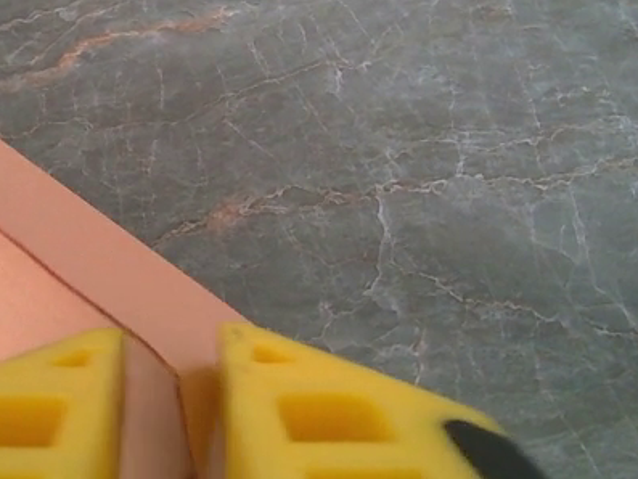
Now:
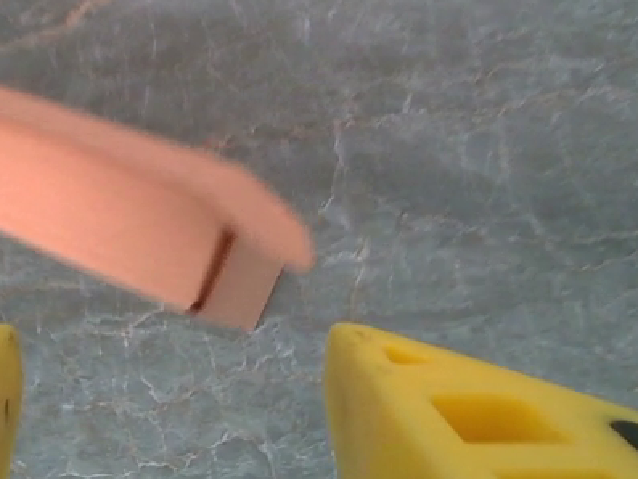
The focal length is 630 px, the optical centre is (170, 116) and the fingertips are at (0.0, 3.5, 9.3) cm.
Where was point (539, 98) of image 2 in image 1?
[613, 165]
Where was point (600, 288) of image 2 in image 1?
out of view
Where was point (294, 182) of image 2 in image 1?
[332, 257]
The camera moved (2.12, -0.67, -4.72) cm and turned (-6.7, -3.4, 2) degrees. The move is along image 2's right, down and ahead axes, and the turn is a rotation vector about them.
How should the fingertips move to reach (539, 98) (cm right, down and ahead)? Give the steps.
In image 1: (613, 165)
Lens distortion: small
With the camera's turn undone = (613, 165) rotated by (6.7, 3.4, -2) degrees = (671, 75)
Parallax in x = 671 - 539 = 132 px
Pixels from centre = 671 - 170 = 501 px
Depth = (focal length · move right - pixels from centre · move ahead) / parallax = (630 · 2.12 - 501 · (-4.72)) / 132 = (1335.6 - (-2364.72)) / 132 = 3700.32 / 132 = 28.0 cm
Right of the camera ≈ 16.6 cm
Down from the camera ≈ -0.8 cm
Offset = (right, down, depth) - fingertips = (16.6, -0.8, 28.0) - (0.0, 3.5, 9.3) = (16.6, -4.3, 18.7) cm
Between the fingers? no
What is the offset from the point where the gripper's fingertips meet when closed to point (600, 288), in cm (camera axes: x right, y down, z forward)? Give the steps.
In image 1: out of view, so can't triangulate
Depth ≈ 24.3 cm
Right of the camera ≈ 16.8 cm
Down from the camera ≈ 6.7 cm
Offset = (right, down, depth) - fingertips = (16.8, 6.7, 24.3) - (0.0, 3.5, 9.3) = (16.8, 3.2, 15.0) cm
Between the fingers? no
